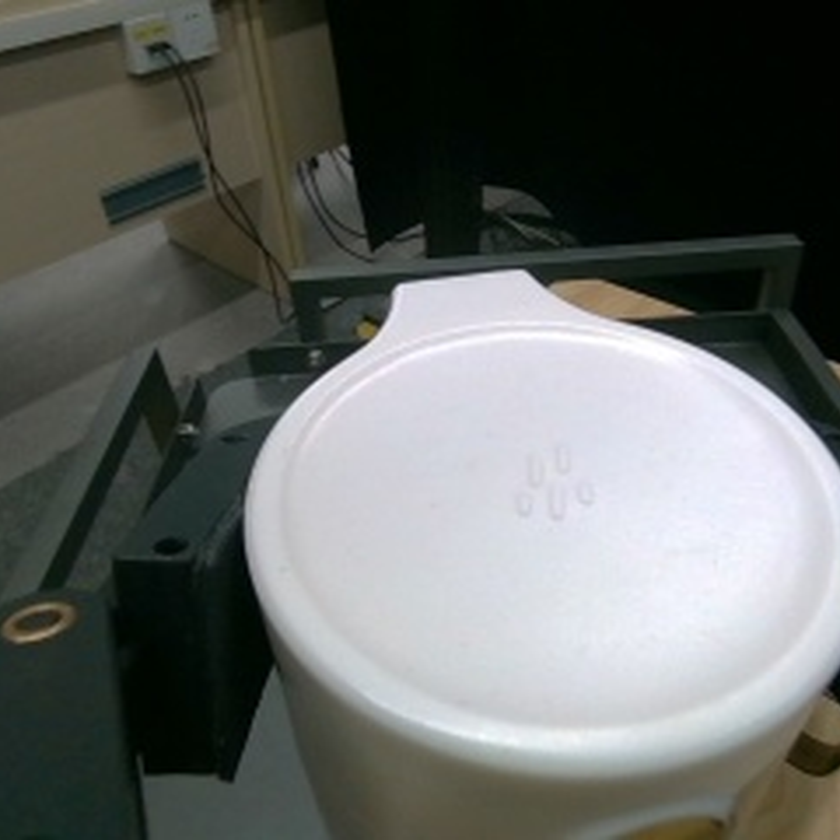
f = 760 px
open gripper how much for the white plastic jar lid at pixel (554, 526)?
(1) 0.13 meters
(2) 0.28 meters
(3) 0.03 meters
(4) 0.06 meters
4
